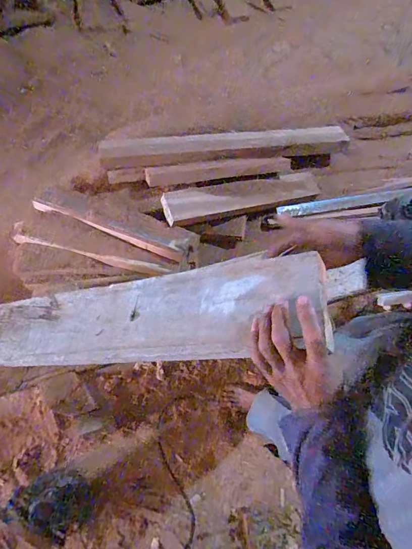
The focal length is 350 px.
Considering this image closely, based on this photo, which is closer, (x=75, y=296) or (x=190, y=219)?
(x=75, y=296)

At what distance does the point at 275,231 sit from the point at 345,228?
301 mm

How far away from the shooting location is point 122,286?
0.531 meters

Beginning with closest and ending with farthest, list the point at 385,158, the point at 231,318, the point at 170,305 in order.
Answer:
the point at 231,318, the point at 170,305, the point at 385,158

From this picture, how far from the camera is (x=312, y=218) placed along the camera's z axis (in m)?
1.440

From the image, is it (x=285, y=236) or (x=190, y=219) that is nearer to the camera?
(x=190, y=219)

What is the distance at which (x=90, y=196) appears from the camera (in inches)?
54.37

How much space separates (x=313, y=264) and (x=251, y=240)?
1.026m

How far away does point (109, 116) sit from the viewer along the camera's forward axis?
1665 millimetres

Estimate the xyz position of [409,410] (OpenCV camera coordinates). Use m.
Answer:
(0.195, 0.131, 0.332)

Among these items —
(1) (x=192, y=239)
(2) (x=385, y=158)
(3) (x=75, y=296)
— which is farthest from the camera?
(2) (x=385, y=158)

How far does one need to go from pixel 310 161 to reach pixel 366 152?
11.44 inches

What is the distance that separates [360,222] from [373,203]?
0.100m

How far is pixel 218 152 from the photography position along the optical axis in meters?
1.392

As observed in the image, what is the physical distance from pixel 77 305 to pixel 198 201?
0.779 metres

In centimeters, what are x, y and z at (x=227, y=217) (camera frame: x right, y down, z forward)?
(8.2, -21.6, 131.9)

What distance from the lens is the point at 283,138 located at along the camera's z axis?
4.646ft

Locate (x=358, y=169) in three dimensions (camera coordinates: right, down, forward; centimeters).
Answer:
(69.0, -47.7, 157.1)

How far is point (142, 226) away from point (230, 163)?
0.461m

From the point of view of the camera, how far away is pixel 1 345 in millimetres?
622

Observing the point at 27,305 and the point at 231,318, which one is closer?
the point at 231,318

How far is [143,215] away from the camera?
1.247 metres

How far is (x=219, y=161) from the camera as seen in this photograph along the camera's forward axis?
1386 mm
